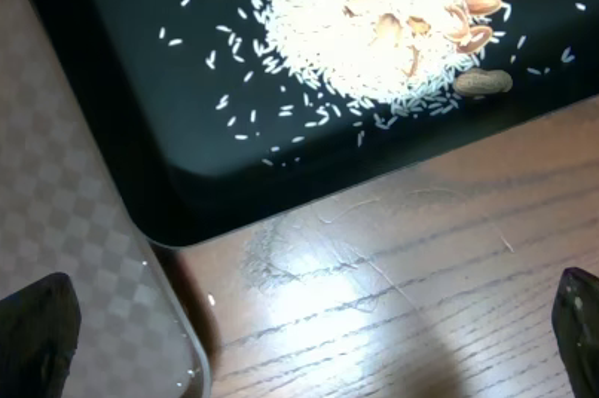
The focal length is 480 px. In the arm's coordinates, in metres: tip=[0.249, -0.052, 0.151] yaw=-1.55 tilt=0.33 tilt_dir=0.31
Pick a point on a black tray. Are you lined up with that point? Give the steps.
Black tray: at (118, 6)
Going straight down, the gripper lands at: (336, 175)
Offset right in the image ~ -0.117 m
Offset up in the image ~ 0.085 m
Image right, in the arm's axes = (cos(yaw), sin(yaw)) = (cos(-1.55), sin(-1.55)) = (0.021, -1.000)
Image up, in the arm's axes = (-sin(yaw), cos(yaw)) = (1.000, 0.021)
Move = offset right * image right + offset up * image up = -0.117 * (0.021, -1.000) + 0.085 * (1.000, 0.021) = (0.083, 0.119) m
Target = tip + move = (0.249, -0.052) + (0.083, 0.119) = (0.332, 0.067) m
Distance to move = sqrt(0.083**2 + 0.119**2) = 0.145 m
Lined up (within 0.02 m)? 0.145 >= 0.02, so no
